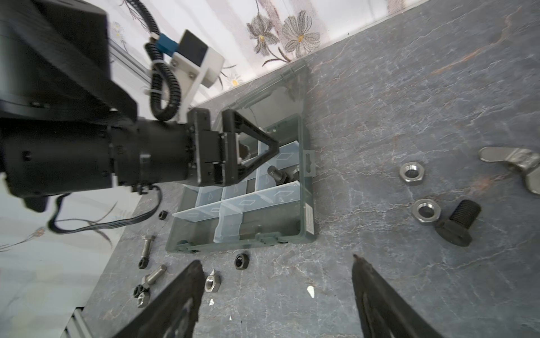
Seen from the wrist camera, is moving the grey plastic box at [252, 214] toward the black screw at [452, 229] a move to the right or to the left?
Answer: Right.
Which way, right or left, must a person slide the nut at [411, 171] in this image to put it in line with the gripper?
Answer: Left.
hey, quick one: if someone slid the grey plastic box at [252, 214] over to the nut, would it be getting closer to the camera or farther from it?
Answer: Closer.
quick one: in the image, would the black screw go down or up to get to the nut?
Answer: Up.
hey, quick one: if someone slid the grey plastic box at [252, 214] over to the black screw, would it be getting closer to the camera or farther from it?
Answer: Closer.
